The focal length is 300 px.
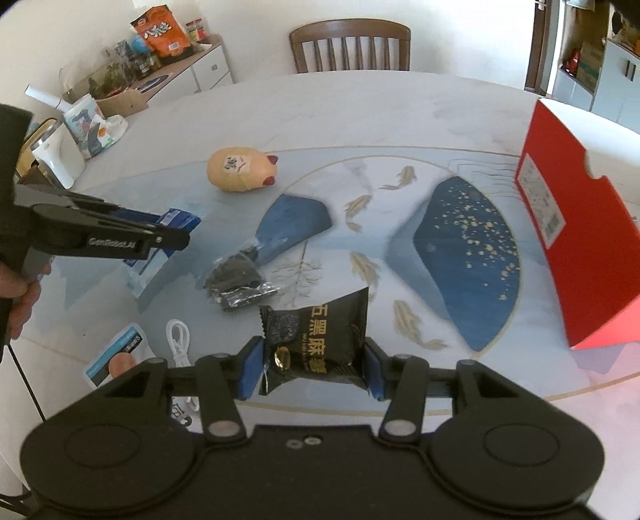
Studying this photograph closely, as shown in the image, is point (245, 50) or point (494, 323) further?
point (245, 50)

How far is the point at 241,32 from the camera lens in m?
0.861

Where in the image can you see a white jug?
[60, 156]

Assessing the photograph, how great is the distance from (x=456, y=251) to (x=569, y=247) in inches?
4.16

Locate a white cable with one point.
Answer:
(180, 343)

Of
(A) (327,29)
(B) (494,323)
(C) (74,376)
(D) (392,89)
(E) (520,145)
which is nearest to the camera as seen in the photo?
(B) (494,323)

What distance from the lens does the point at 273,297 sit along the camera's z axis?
0.778 ft

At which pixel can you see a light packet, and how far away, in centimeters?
[118,355], 20.6 centimeters

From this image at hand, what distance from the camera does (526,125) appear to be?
34.1cm

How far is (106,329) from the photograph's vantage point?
0.243 metres

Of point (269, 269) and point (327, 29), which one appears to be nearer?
point (269, 269)

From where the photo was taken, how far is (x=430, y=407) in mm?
167

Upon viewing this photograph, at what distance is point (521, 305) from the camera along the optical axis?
200 millimetres

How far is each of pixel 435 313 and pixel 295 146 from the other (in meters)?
0.265

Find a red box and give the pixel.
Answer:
(576, 239)

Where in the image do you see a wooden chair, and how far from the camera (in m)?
(350, 28), 0.802 m

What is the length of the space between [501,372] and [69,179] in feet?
2.299

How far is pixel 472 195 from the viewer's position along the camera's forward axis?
269 mm

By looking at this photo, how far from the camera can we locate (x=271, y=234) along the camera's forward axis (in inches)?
10.78

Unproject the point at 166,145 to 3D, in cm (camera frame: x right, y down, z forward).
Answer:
(-25.1, -22.3, 42.5)

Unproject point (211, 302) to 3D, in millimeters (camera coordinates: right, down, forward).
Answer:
(-88, 22, 243)

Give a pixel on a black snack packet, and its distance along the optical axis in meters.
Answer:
(320, 336), 0.127 meters

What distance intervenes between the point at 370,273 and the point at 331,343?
0.122m
